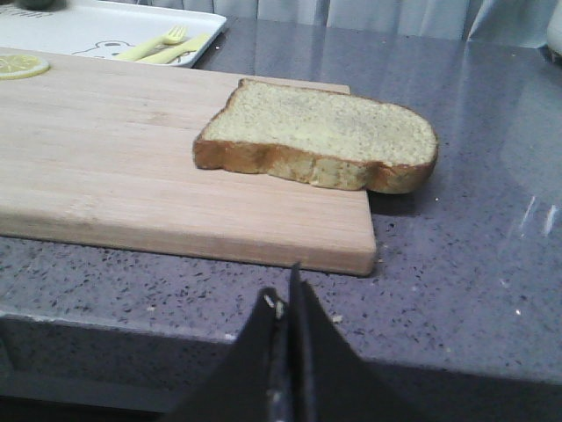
In this photo, with respect to the bread, does the wooden cutting board @ (x=98, y=170) appear left or right? Format: JSON Answer: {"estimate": "left"}
In which vertical direction, as seen in the image, should the gripper move to get farther from the bread? Format: JSON Answer: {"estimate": "down"}
